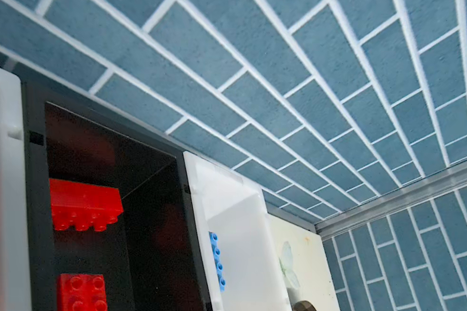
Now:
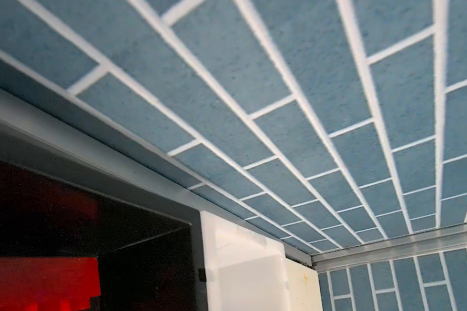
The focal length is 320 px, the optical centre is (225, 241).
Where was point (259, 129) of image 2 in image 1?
[228, 100]
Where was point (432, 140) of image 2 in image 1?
[370, 87]
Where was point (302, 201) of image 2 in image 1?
[285, 163]
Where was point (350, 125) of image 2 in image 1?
[297, 84]
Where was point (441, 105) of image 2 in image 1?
[361, 55]
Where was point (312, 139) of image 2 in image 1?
[272, 102]
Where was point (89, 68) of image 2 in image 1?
[101, 72]
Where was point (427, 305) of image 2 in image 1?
[425, 249]
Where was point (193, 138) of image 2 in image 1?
[181, 116]
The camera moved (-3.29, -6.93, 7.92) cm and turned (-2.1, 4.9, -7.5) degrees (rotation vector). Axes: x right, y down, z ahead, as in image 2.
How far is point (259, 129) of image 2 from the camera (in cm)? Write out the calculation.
Match in image 1: (228, 100)
Lens distortion: small, but non-square pixels can throw off triangulation
Estimated depth: about 25.3 cm
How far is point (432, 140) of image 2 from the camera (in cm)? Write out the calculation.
Match in image 1: (370, 87)
Lens distortion: small, but non-square pixels can throw off triangulation
Estimated depth: about 28.8 cm
